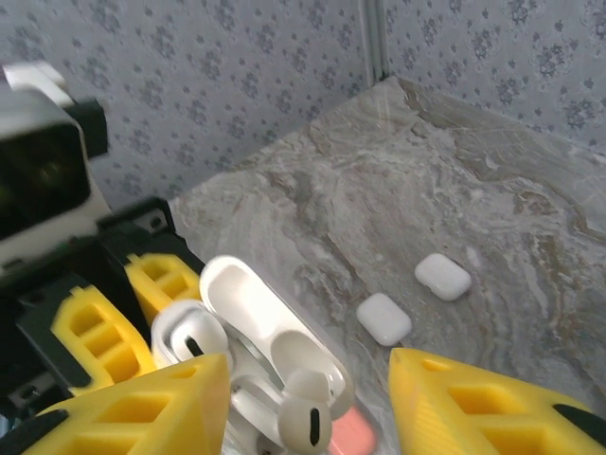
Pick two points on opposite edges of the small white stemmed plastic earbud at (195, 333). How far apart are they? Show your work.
Real span ≈ 2.3 cm
Opposite edges: (151, 332), (226, 335)
Apparent span = √((226 - 151)² + (335 - 332)²) = 75 px
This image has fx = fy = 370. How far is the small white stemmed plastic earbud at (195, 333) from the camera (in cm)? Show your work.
Distance = focal length · real span / apparent span = 370 · 2.3 / 75 = 11.3 cm
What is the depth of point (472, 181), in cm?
53.7
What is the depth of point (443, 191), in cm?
53.6
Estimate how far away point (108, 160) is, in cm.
64.6
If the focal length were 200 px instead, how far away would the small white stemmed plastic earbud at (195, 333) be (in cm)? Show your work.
Distance = focal length · real span / apparent span = 200 · 2.3 / 75 = 6.1 cm
